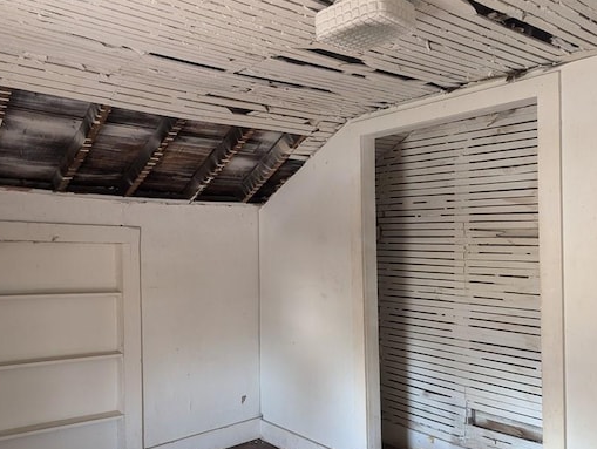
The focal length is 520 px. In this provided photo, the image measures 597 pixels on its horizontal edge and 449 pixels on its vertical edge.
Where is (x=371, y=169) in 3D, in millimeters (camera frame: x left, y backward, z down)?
(-439, -3176, -333)

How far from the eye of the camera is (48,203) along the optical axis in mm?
3062

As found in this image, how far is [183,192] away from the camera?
3.57 metres

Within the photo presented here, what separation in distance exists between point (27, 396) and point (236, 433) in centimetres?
151

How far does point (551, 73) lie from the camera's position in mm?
2313

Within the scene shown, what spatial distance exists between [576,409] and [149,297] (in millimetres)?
2504

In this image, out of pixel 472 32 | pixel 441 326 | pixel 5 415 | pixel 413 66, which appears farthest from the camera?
pixel 441 326

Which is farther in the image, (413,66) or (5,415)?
(5,415)

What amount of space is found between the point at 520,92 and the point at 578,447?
155 centimetres

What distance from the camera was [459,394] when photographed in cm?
338

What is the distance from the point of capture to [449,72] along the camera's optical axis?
95.3 inches

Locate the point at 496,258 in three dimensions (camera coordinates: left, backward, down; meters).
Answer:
(-1.21, -3.22, 0.21)

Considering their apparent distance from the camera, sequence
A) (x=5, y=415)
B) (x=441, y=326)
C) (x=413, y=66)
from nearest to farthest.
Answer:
(x=413, y=66), (x=5, y=415), (x=441, y=326)

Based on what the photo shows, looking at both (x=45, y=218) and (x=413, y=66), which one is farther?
(x=45, y=218)

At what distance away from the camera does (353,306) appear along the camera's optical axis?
319 cm

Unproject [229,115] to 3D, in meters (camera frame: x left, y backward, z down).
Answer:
(0.38, -2.82, -0.59)

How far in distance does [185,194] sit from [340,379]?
1629mm

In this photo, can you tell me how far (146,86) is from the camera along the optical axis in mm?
2377

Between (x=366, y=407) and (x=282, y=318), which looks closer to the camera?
(x=366, y=407)

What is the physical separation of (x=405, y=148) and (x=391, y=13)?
215 cm

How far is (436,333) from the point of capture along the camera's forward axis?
3518mm

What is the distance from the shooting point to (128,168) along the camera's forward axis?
10.4 ft

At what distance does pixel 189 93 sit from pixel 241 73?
0.34 m
